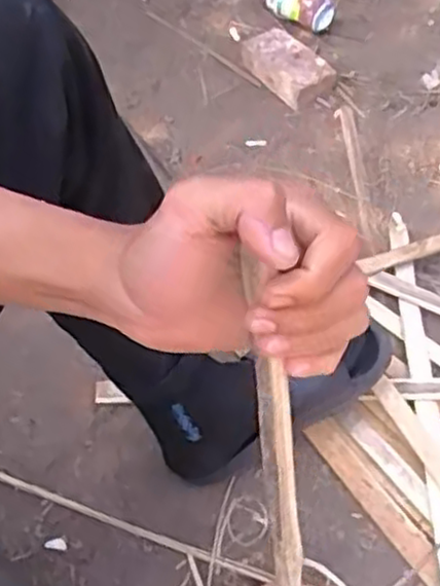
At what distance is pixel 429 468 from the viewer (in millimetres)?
770

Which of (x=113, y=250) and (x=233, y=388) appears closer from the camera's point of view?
(x=113, y=250)

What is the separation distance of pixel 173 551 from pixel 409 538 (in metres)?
0.24

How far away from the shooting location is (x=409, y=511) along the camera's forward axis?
76.5cm

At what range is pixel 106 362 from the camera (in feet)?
2.27

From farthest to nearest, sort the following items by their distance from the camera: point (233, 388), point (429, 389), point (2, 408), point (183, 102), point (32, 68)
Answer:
point (183, 102), point (2, 408), point (429, 389), point (233, 388), point (32, 68)

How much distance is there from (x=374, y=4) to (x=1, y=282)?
1083 millimetres

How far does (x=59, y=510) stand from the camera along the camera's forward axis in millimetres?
818

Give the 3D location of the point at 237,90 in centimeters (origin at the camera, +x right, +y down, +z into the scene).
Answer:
(2.9, -32.6, 117.9)

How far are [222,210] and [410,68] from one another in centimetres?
97.9

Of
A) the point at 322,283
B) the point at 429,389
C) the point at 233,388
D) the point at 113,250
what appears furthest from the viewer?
the point at 429,389

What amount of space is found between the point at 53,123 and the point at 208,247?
0.20m

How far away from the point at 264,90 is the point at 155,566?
0.73 metres

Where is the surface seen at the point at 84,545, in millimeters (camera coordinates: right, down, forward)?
(-139, 262, 798)

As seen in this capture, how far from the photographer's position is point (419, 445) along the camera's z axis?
2.547 ft

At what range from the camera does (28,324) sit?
0.94 metres

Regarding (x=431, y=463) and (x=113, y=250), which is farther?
(x=431, y=463)

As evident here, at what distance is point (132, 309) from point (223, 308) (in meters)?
0.04

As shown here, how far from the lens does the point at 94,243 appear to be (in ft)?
1.11

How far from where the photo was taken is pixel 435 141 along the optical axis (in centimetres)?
106.2

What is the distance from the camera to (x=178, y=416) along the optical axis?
0.73 meters

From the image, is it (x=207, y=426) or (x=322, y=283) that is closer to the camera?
(x=322, y=283)

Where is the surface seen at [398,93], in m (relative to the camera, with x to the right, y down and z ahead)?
(0.281, -0.315, 1.135)
